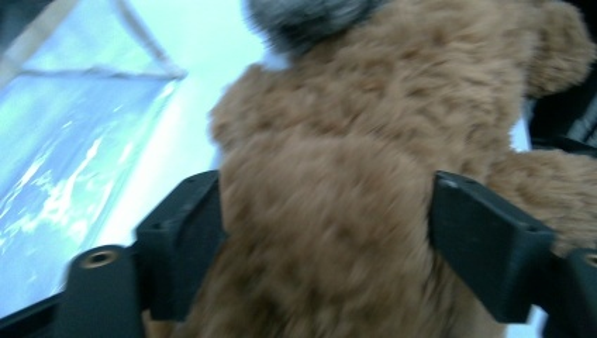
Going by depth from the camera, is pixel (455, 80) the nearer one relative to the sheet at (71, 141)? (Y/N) Y
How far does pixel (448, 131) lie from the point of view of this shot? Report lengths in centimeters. 11.6 centimeters
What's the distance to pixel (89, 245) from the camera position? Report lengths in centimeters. 22.4 centimeters
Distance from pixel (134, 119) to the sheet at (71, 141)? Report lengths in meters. 0.060 meters
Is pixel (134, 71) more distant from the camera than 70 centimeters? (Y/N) N
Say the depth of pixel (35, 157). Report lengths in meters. 0.273 meters
